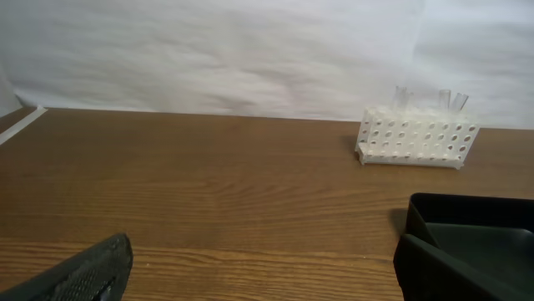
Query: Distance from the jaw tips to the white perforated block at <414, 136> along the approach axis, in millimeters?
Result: 353
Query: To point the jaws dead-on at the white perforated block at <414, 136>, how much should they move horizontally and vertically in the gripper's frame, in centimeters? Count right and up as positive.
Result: (23.0, -10.3)
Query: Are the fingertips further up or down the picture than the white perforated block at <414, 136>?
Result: down
